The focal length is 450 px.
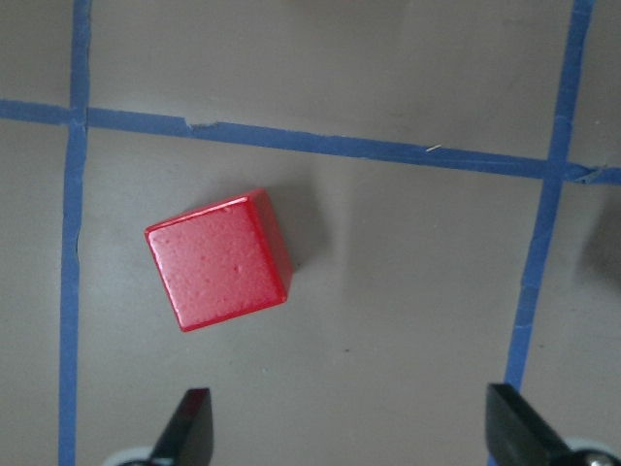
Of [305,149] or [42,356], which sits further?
[42,356]

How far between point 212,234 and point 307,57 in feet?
0.330

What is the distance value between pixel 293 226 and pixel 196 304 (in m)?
0.067

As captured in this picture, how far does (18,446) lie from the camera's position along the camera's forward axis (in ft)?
0.851

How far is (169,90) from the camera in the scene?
22.5 centimetres

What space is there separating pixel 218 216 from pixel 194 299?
38 millimetres

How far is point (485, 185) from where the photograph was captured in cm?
23.0

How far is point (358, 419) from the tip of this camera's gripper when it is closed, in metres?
0.105

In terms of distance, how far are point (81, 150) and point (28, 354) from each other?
4.66 inches

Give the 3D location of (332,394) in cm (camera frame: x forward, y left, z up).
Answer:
(25.1, -1.1, -9.0)

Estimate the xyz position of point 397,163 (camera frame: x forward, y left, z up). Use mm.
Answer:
(229, -43, 35)

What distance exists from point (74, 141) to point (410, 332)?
202 millimetres

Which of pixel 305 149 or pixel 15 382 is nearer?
pixel 305 149

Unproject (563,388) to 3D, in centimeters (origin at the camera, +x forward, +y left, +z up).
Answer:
(24.8, -13.8, -8.6)

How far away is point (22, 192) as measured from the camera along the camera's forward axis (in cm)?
23.5

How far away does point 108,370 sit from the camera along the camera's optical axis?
0.251m

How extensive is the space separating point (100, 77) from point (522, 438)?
0.234 m

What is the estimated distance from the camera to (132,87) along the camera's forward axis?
225mm

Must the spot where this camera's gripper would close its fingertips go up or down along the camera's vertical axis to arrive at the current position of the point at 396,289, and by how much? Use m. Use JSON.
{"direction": "up", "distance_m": 0.027}

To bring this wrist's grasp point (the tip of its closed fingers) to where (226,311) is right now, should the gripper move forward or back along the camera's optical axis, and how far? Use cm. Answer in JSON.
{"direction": "forward", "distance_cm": 3.5}

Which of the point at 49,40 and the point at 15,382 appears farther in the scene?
the point at 15,382

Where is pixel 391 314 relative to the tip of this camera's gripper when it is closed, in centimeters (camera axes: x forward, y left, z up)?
(8.2, -3.1, 1.4)

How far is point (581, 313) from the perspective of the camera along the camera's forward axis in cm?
24.0

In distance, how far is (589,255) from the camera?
235 mm

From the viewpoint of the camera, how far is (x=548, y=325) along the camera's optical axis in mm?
242
